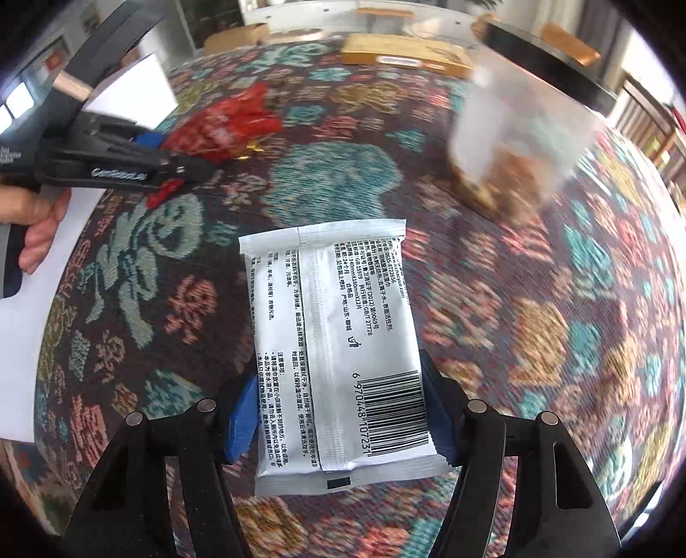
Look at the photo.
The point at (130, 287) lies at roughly 15 centimeters from the camera.
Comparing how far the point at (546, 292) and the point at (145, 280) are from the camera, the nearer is the point at (546, 292).
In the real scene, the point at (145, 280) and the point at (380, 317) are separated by 16 centimeters, point to point.
